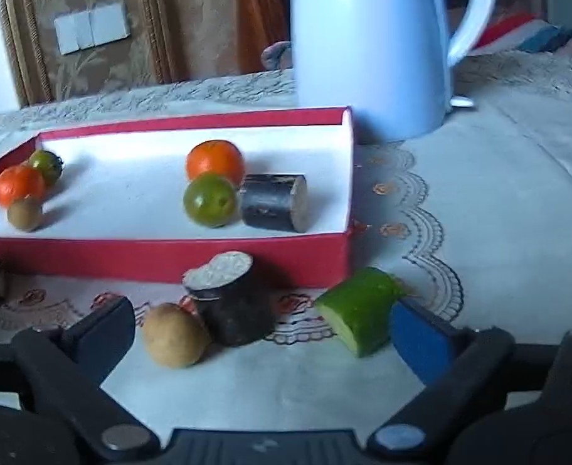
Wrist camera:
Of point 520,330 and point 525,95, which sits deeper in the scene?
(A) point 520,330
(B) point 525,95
(B) point 525,95
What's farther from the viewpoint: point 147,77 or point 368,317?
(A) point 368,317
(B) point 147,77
(B) point 147,77
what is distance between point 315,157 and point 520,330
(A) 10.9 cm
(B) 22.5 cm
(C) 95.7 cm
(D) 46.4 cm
(B) 22.5 cm
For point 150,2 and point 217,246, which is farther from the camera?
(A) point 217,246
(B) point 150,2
(B) point 150,2
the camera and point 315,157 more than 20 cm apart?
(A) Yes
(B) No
(A) Yes
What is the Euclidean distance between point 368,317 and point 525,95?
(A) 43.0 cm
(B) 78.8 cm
(A) 43.0 cm
